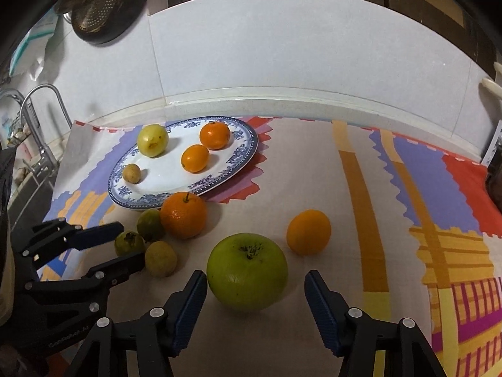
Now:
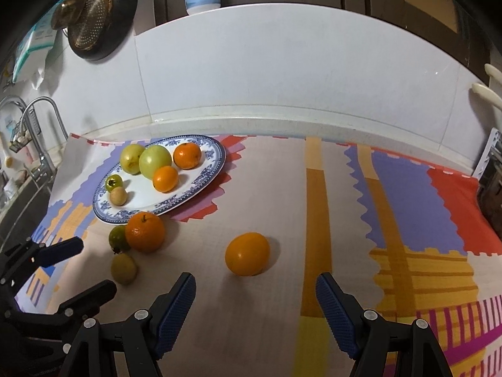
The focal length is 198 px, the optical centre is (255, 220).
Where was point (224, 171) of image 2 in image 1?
[258, 151]
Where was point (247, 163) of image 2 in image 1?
[279, 144]
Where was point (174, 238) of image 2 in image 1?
[217, 220]
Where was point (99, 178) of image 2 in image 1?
[110, 164]
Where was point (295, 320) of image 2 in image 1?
[359, 296]
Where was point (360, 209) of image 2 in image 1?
[394, 190]
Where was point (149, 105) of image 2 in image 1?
[164, 87]
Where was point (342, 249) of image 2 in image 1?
[386, 227]
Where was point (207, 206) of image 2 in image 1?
[248, 186]
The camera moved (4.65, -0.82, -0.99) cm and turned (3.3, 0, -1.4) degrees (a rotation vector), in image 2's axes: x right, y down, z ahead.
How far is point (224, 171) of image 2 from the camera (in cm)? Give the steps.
In image 1: (258, 151)
Lens distortion: small
With the camera's turn undone = (258, 151) rotated by (-3.3, 0, 1.4) degrees = (259, 164)
Shift in x = 259 - 224 = 35 px
Pixels from centre = 259 - 255 = 4 px
Depth = (focal length · move right - pixels from centre · move ahead) / shift = (198 · 4.65 - 4 · (-0.99)) / 35 = (920.7 - (-3.96)) / 35 = 924.66 / 35 = 26.4 cm
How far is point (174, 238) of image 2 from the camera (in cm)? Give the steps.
In image 1: (217, 220)
Lens distortion: too large to triangulate
Depth ≈ 18.8 cm
